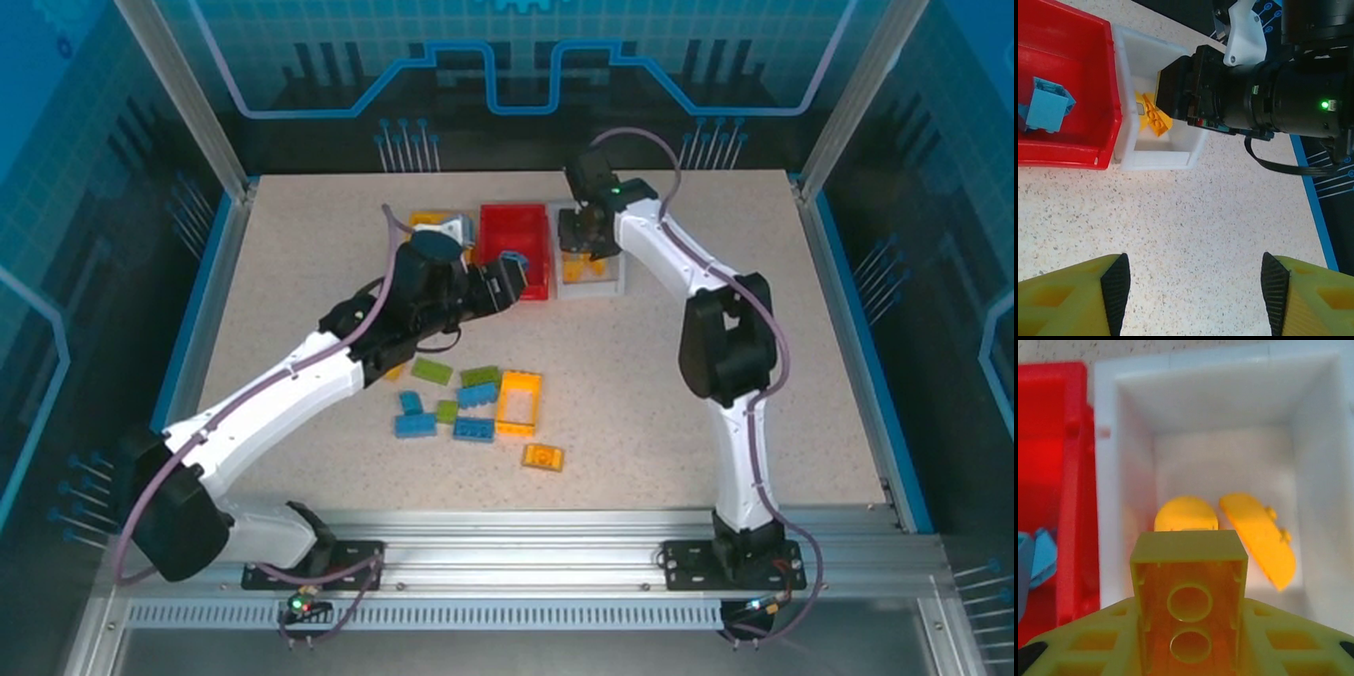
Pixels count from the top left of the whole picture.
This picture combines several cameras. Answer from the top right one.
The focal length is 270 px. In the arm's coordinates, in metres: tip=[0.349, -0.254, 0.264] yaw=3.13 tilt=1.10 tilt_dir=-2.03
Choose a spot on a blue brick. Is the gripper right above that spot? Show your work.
Blue brick: pixel (1045, 105)
Where the gripper would land: (1034, 288)
Offset right in the image ≈ -0.043 m, after correcting for the viewing angle (in raw pixels, the point is right of the landing spot)
Offset up in the image ≈ 0.164 m
Image right, in the arm's axes = (cos(yaw), sin(yaw)) = (cos(3.13), sin(3.13)) = (-1.000, 0.012)
Image up, in the arm's axes = (-sin(yaw), cos(yaw)) = (-0.012, -1.000)
Move = offset right * image right + offset up * image up = -0.043 * (-1.000, 0.012) + 0.164 * (-0.012, -1.000) = (0.041, -0.165) m
New position = tip + move = (0.349, -0.254) + (0.041, -0.165) = (0.390, -0.419) m
Distance to move = sqrt(0.041^2 + (-0.165)^2) = 0.170 m
Lined up (within 0.02 m)? 0.170 >= 0.02, so no
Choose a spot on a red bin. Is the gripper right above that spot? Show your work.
Red bin: pixel (1052, 42)
Where the gripper would land: (1034, 288)
Offset right in the image ≈ -0.054 m, after correcting for the viewing angle (in raw pixels, the point is right of the landing spot)
Offset up in the image ≈ 0.281 m
Image right, in the arm's axes = (cos(yaw), sin(yaw)) = (cos(3.13), sin(3.13)) = (-1.000, 0.012)
Image up, in the arm's axes = (-sin(yaw), cos(yaw)) = (-0.012, -1.000)
Move = offset right * image right + offset up * image up = -0.054 * (-1.000, 0.012) + 0.281 * (-0.012, -1.000) = (0.051, -0.282) m
New position = tip + move = (0.349, -0.254) + (0.051, -0.282) = (0.400, -0.536) m
Distance to move = sqrt(0.051^2 + (-0.282)^2) = 0.287 m
Lined up (within 0.02 m)? 0.287 >= 0.02, so no
